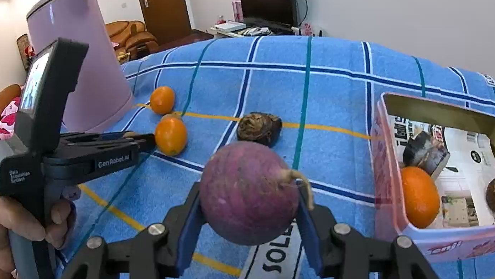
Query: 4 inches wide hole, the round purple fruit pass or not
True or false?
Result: True
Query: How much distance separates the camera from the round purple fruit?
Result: 3.4 inches
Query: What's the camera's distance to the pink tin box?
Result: 5.2 inches
